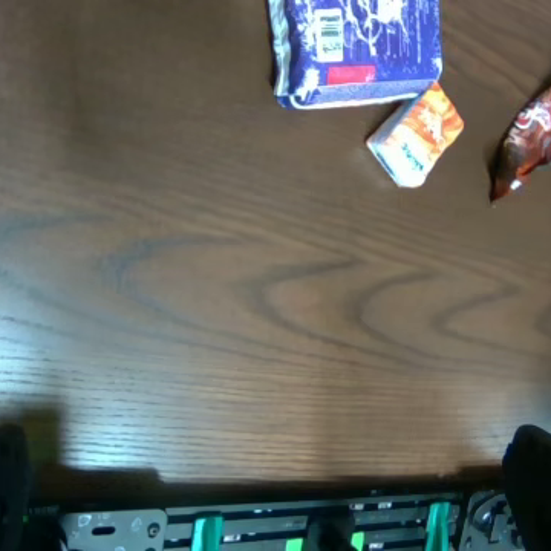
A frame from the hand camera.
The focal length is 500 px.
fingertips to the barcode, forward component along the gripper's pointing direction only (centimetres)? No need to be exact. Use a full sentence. Along where the gripper points, the separation between its tips and the barcode is 31 cm.
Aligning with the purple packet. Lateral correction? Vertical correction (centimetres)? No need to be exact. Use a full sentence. Aiming the tool tip at the purple packet without moving forward requires 7 cm right and 6 cm up.
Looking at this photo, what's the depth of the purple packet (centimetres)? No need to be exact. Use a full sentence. Seen from the camera, the purple packet lies at a depth of 35 cm.
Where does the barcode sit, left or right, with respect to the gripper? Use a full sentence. For alignment with the barcode, the direction of travel is right.
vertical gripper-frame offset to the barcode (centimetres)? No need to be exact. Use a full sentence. In tool coordinates, the vertical delta from the gripper's pointing axis to the barcode is 8 cm up.
